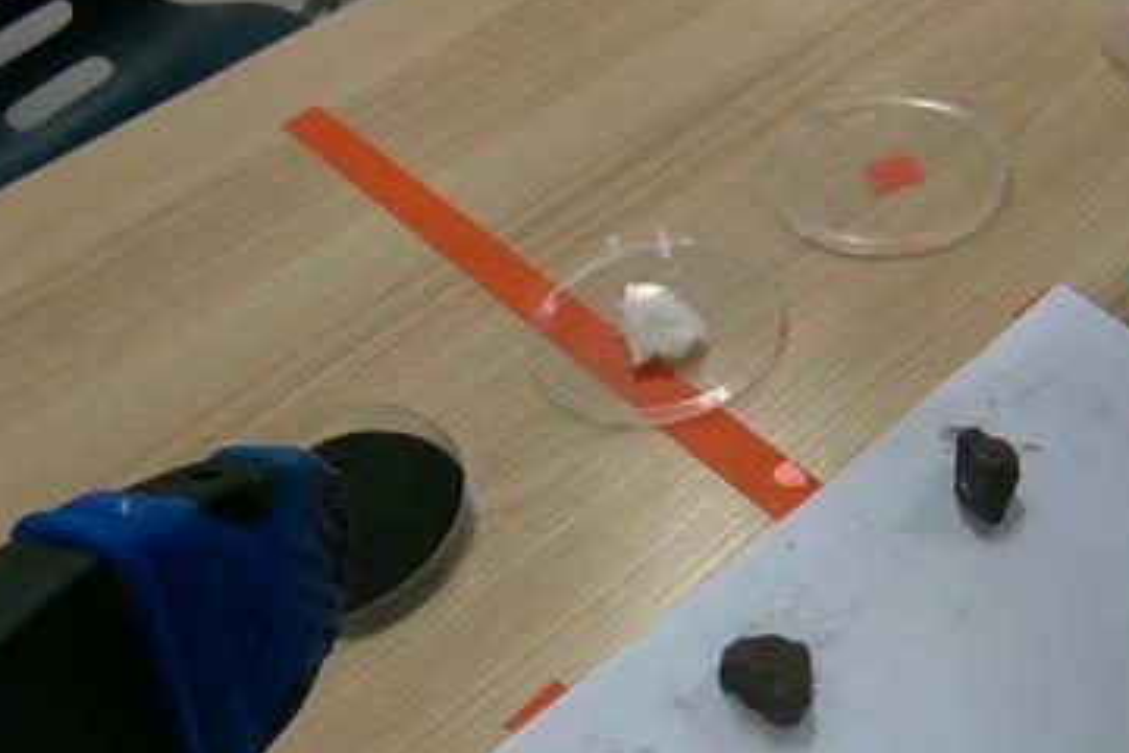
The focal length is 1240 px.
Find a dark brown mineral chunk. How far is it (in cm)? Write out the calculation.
Pixel: (763, 669)
Endpoints: (719, 680), (810, 680)
Span in the image = 810 - 719 = 91 px
Physical span ~ 2.5 cm
Distance = focal length * physical span / span in the image = 1240 * 2.5 / 91 = 34.1 cm
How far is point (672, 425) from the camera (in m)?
0.408
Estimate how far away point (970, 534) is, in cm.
36.8
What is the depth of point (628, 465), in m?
0.400
